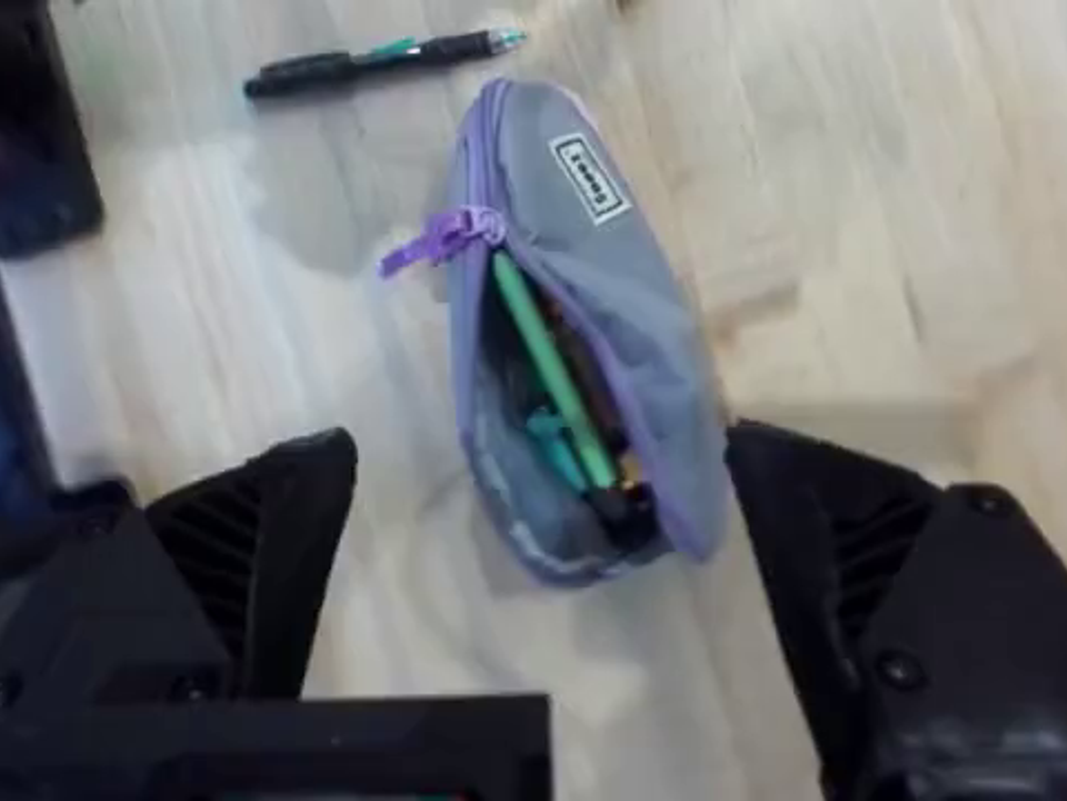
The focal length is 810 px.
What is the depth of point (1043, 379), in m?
0.363
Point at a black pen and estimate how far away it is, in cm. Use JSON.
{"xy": [316, 70], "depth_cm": 40.3}
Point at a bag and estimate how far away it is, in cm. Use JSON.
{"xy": [539, 192], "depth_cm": 31.8}
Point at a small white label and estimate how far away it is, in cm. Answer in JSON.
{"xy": [603, 199], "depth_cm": 33.6}
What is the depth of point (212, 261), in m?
0.426
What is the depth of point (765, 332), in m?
0.382
